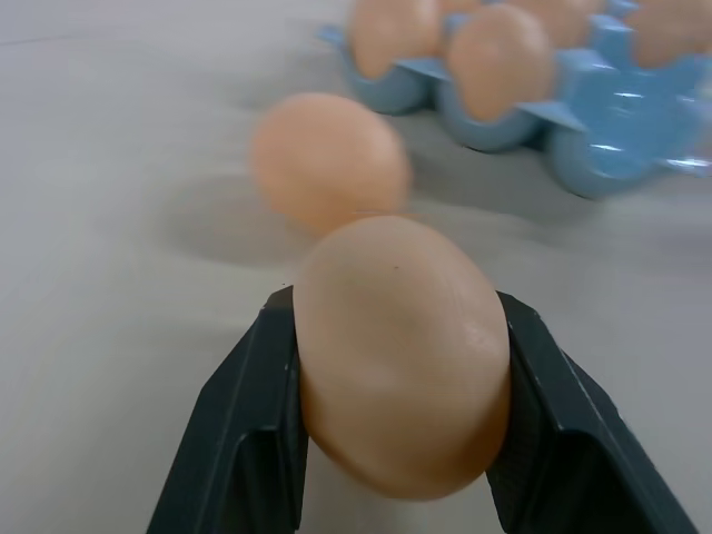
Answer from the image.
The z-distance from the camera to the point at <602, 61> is 17.1 centimeters.
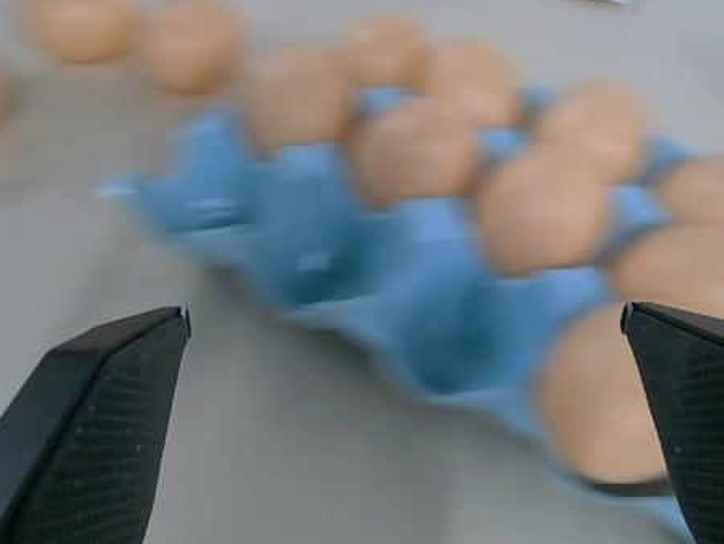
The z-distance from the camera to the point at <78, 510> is 6.5 centimeters.
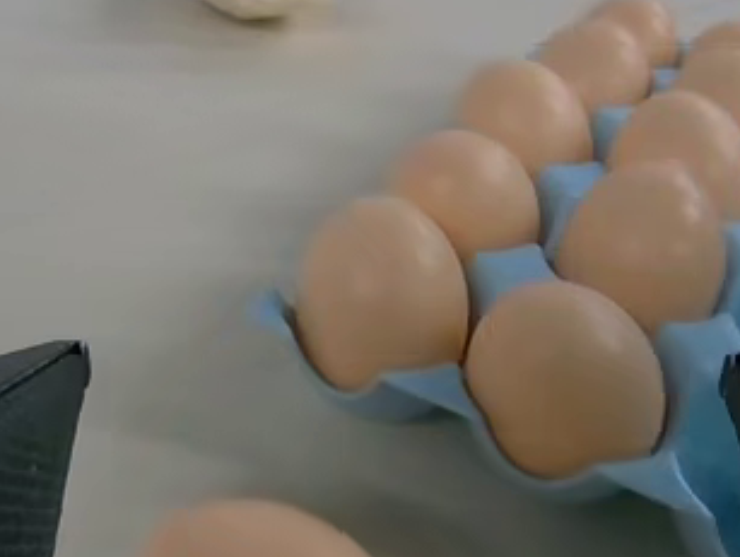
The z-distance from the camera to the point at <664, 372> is 20.6 centimeters.
